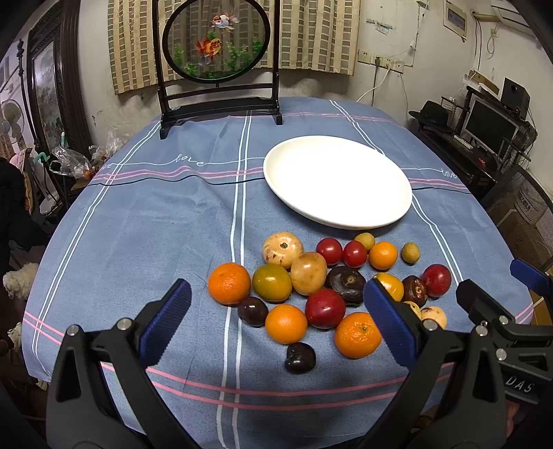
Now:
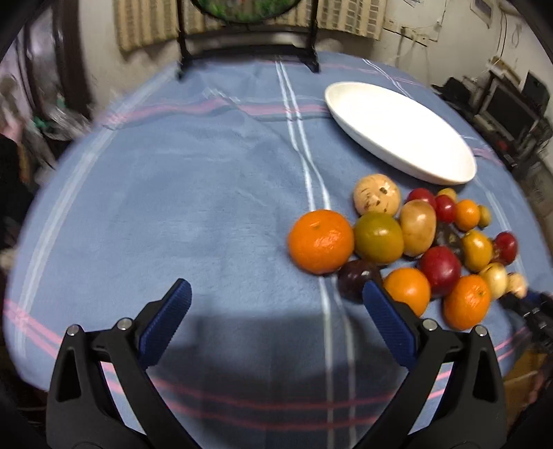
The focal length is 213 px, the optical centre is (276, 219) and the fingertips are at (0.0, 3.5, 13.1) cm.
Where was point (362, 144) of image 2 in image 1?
[286, 204]
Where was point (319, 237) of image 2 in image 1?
[221, 281]
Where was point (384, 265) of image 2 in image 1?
[275, 302]
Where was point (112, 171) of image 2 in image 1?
[105, 223]
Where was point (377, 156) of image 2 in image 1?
[299, 213]
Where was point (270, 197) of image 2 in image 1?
[208, 252]
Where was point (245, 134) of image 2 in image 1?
[197, 202]
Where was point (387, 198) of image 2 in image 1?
[285, 251]
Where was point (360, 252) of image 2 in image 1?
[256, 291]
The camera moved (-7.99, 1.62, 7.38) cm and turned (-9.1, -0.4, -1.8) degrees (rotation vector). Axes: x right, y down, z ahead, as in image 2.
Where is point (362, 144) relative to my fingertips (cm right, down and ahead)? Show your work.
Same point in image 1: (286, 204)
Lens distortion: too large to triangulate
Depth ≈ 21.0 cm
Right of the camera ≈ 9.5 cm
Down from the camera ≈ -8.3 cm
Offset = (right, down, depth) − fingertips = (9.5, -8.3, 21.0) − (0.0, 3.5, 13.1) = (9.5, -11.8, 7.9) cm
Between the fingers? no
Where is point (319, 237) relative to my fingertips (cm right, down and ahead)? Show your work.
Same point in image 1: (221, 281)
Lens distortion: small
With the camera's turn undone = (221, 281) rotated by (9.1, 0.4, 1.8) degrees = (223, 244)
Parallax in x = 223 − 319 = -96 px
Pixels from centre = 223 − 276 = -53 px
Depth = (focal length × move right − pixels from centre × move ahead) / parallax = (213 × (-7.99) − (-53) × 7.38) / (-96) = (-1701.87 − (-391.14)) / (-96) = -1310.73 / (-96) = 13.7 cm
Right of the camera = (x − centre x) × depth / focal length = (319 − 276) × 13.7 / 213 = 2.8 cm
Down from the camera = (y − centre y) × depth / focal length = (237 − 219) × 13.7 / 213 = 1.2 cm
Offset = (right, down, depth) − fingertips = (2.8, 1.2, 13.7) − (0.0, 3.5, 13.1) = (2.8, -2.3, 0.6) cm
Between the fingers? no
